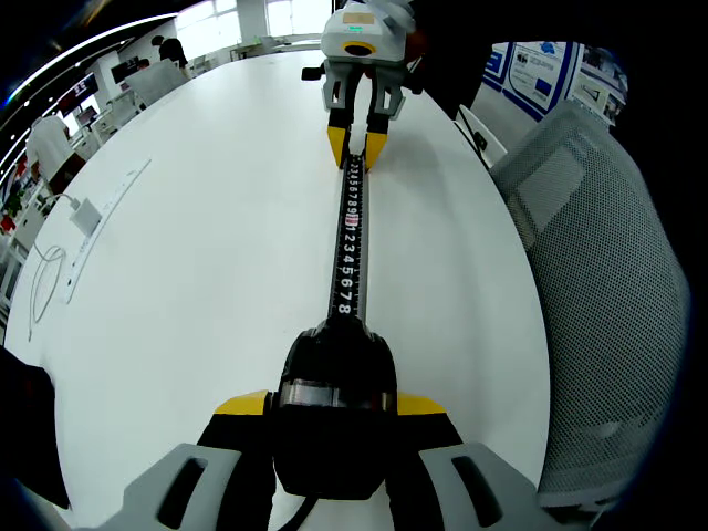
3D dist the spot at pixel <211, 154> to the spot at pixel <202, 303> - 24.5 cm
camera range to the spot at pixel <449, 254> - 19.6 cm
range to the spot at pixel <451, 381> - 14.7 cm
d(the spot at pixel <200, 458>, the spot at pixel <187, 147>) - 44.1 cm
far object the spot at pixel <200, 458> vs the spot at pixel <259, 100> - the spot at pixel <259, 100>
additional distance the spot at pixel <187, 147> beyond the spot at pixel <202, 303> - 12.7 cm
